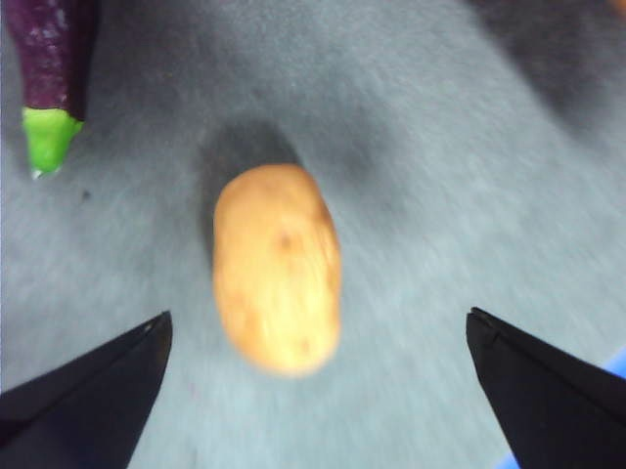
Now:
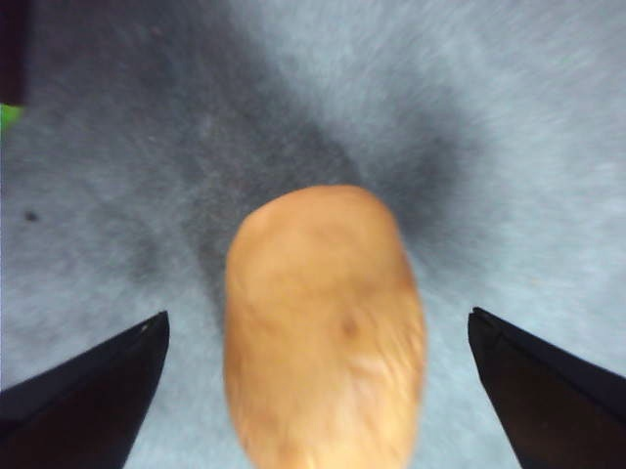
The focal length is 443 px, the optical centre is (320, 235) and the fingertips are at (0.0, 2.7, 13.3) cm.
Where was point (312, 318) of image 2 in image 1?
[262, 235]
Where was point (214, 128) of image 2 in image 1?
[207, 136]
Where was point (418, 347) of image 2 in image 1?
[329, 256]
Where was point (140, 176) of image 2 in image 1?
[159, 167]
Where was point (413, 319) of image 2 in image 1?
[326, 240]
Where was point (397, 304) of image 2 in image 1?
[315, 229]
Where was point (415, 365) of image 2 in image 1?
[327, 266]
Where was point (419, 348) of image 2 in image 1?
[330, 257]
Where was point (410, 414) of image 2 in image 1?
[325, 297]
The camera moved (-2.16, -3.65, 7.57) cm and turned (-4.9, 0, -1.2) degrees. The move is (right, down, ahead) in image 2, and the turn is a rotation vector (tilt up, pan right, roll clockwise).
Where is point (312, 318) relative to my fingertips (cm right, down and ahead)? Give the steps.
Same point in image 1: (262, 235)
Lens distortion: small
Without the rotation = (262, 235) rotated by (4.9, 0, 1.2) degrees = (262, 196)
Disparity in y = 196 - 318 = -122 px
Pixels from centre = 196 - 235 = -39 px
Depth = (focal length × move down - pixels from centre × move ahead) / disparity = (443 × (-3.65) - (-39) × 7.57) / (-122) = (-1616.95 - (-295.23)) / (-122) = -1321.72 / (-122) = 10.8 cm
Right of the camera = (x - centre x) × depth / focal length = (312 - 320) × 10.8 / 443 = -0.2 cm
Down from the camera = (y - centre y) × depth / focal length = (318 - 235) × 10.8 / 443 = 2.0 cm
Offset = (right, down, depth) - fingertips = (-0.2, 2.0, 10.8) - (0.0, 2.7, 13.3) = (-0.2, -0.7, -2.5) cm
Would closing now pinch that exact spot? maybe
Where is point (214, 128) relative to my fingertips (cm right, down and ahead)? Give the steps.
Same point in image 1: (207, 136)
Lens distortion: small
Without the rotation = (207, 136) rotated by (4.9, 0, 1.2) degrees = (207, 93)
Disparity in y = 93 - 128 = -35 px
Pixels from centre = 93 - 235 = -142 px
Depth = (focal length × move down - pixels from centre × move ahead) / disparity = (443 × (-3.65) - (-142) × 7.57) / (-35) = (-1616.95 - (-1074.94)) / (-35) = -542.01 / (-35) = 15.5 cm
Right of the camera = (x - centre x) × depth / focal length = (214 - 320) × 15.5 / 443 = -3.7 cm
Down from the camera = (y - centre y) × depth / focal length = (128 - 235) × 15.5 / 443 = -3.7 cm
Offset = (right, down, depth) - fingertips = (-3.7, -3.7, 15.5) - (0.0, 2.7, 13.3) = (-3.7, -6.4, 2.2) cm
Would closing now pinch that exact spot? no
